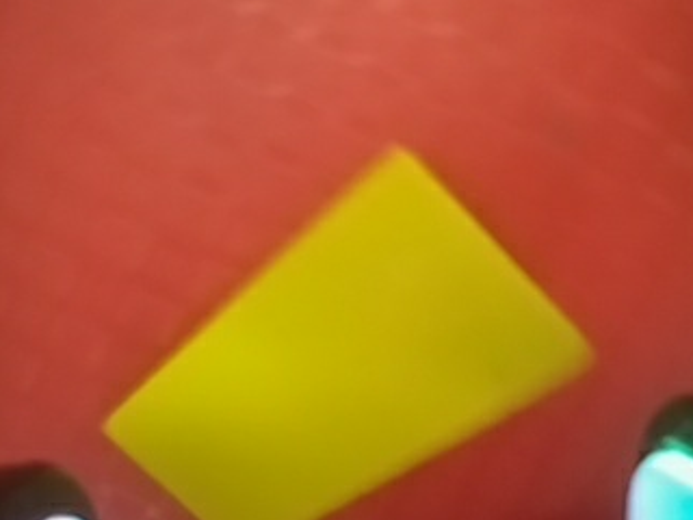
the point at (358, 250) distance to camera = 10.4 centimetres
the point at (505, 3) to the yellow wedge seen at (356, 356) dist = 5.5 centimetres
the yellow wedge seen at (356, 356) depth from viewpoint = 10.6 centimetres
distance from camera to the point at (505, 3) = 9.8 centimetres
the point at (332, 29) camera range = 10.0 centimetres
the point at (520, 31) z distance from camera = 9.8 centimetres
